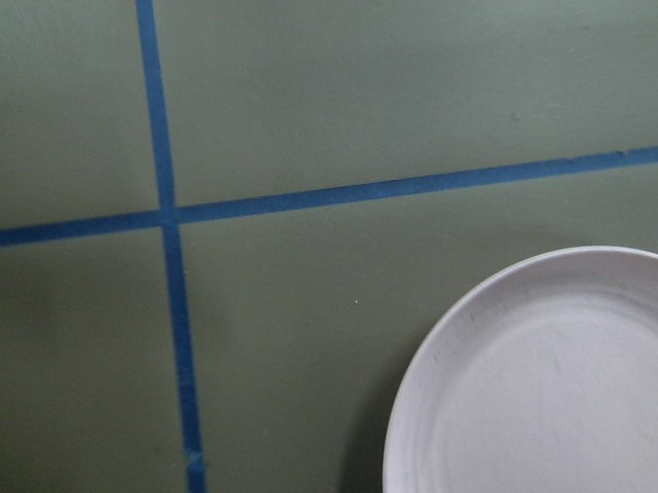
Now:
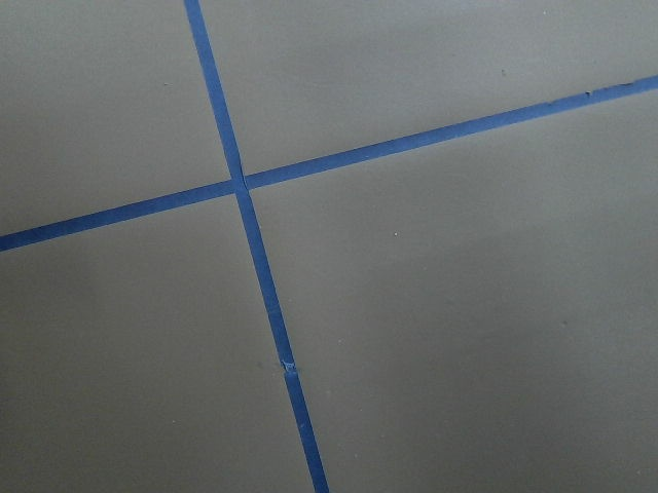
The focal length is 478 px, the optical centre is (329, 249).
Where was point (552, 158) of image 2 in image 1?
[569, 229]
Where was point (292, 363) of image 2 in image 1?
[199, 453]
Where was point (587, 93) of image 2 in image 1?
[620, 153]
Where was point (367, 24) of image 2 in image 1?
[349, 44]
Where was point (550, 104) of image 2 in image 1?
[571, 161]
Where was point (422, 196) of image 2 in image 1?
[394, 258]
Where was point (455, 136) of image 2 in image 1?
[445, 187]
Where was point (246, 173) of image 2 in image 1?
[177, 203]
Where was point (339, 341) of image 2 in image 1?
[266, 432]
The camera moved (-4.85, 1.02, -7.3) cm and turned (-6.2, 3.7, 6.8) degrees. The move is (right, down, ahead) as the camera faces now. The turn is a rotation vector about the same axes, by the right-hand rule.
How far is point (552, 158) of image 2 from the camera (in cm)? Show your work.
Same point in image 1: (569, 229)
Lens distortion: small
With the camera's turn undone = (569, 229) rotated by (6.2, -3.7, -6.8) degrees = (527, 152)
Shift in x = 527 - 552 = -25 px
Pixels from centre = 527 - 329 = 198 px
Depth = (focal length · move right - pixels from centre · move ahead) / shift = (478 · (-4.85) - 198 · (-7.3)) / (-25) = (-2318.3 - (-1445.4)) / (-25) = -872.9 / (-25) = 34.9 cm
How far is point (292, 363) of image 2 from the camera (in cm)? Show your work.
Same point in image 1: (199, 453)
Lens distortion: small
With the camera's turn undone = (199, 453) rotated by (6.2, -3.7, -6.8) degrees = (193, 413)
Shift in x = 193 - 292 = -99 px
Pixels from centre = 193 - 329 = -136 px
Depth = (focal length · move right - pixels from centre · move ahead) / shift = (478 · (-4.85) - (-136) · (-7.3)) / (-99) = (-2318.3 - 992.8) / (-99) = -3311.1 / (-99) = 33.4 cm
